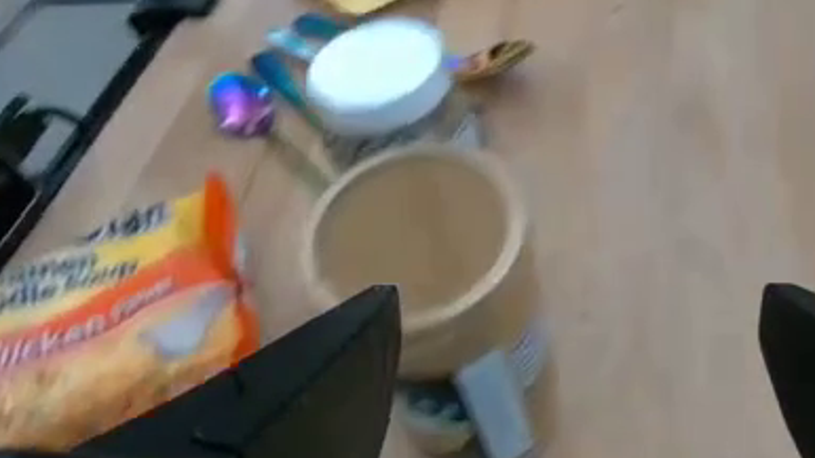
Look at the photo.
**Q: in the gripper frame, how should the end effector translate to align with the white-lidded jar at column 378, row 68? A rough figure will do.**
Left 5 centimetres, up 2 centimetres

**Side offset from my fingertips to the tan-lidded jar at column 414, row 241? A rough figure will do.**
Left 4 centimetres

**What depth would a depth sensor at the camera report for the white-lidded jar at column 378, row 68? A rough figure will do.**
22 centimetres

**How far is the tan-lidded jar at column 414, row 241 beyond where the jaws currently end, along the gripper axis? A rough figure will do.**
8 centimetres

